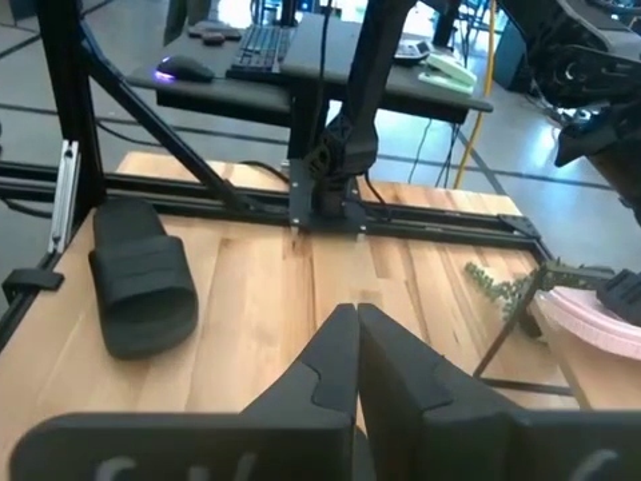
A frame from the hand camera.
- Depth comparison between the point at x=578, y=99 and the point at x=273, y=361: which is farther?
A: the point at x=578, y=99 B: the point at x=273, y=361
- B: the point at x=273, y=361
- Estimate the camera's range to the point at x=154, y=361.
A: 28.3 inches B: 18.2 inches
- B: 18.2 inches
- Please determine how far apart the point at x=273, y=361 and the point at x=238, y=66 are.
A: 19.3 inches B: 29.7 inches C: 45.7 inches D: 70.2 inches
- B: 29.7 inches
